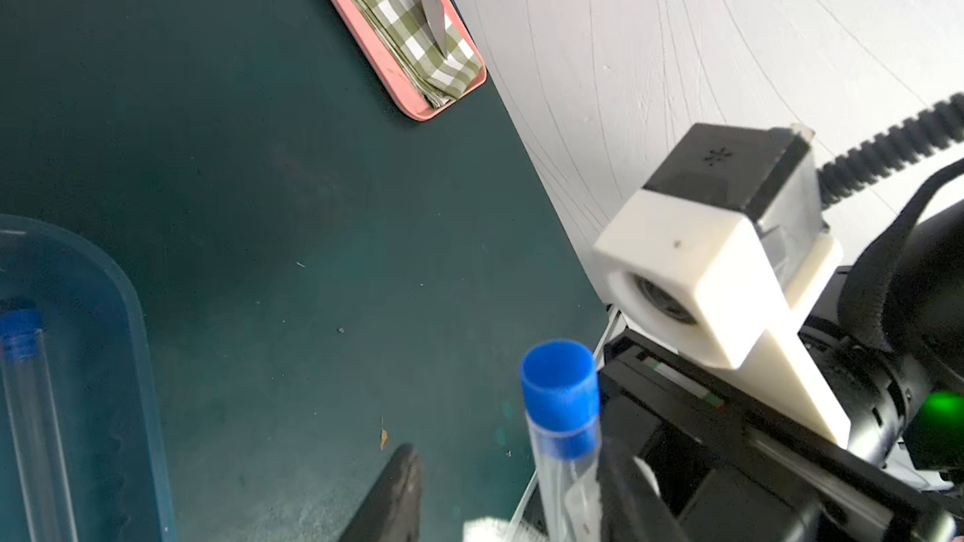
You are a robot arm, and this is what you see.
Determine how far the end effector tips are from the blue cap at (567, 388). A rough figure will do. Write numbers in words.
one inch
